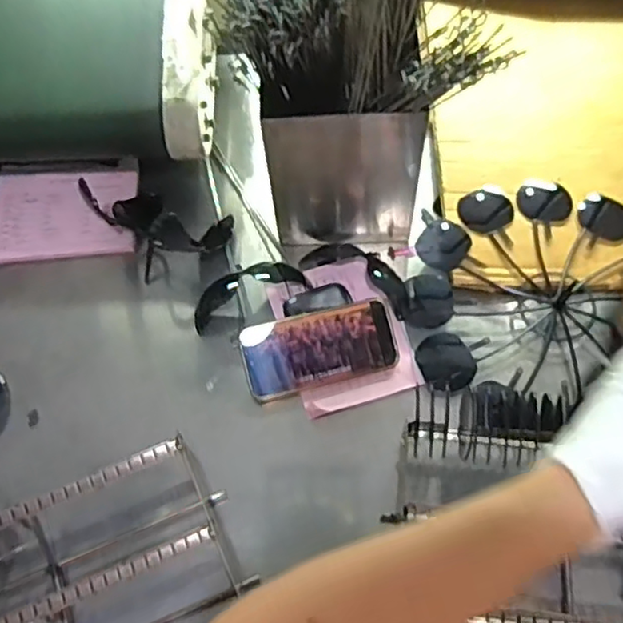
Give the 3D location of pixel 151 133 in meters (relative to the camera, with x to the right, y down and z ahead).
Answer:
(-0.188, -0.208, 0.761)

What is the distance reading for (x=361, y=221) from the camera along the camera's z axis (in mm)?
757

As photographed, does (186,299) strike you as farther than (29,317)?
Yes

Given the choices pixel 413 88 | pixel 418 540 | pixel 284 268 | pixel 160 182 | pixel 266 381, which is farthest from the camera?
pixel 160 182

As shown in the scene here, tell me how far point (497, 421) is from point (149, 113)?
0.520 m

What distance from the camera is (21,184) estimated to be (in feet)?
2.635

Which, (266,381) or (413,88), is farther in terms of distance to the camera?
(266,381)

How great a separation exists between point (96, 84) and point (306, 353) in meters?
0.390

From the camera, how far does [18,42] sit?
0.741 m

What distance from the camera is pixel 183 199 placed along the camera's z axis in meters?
0.829

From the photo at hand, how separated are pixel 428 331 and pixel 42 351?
0.423 m

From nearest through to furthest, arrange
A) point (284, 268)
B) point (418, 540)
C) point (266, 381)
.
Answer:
point (418, 540)
point (266, 381)
point (284, 268)

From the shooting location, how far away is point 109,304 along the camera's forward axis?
0.739 m

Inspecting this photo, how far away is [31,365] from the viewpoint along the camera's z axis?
26.71 inches

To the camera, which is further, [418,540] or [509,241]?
[509,241]

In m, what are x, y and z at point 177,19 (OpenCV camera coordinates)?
(-0.148, -0.323, 0.729)

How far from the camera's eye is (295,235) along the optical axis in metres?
0.736

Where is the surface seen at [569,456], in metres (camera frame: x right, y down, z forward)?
(0.127, 0.071, 0.307)

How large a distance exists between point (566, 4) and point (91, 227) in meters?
0.707

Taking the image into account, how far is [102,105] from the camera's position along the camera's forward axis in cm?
73.7

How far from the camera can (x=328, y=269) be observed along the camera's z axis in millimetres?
734

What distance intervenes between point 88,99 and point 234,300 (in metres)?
0.282

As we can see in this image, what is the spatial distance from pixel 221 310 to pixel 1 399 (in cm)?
26.2
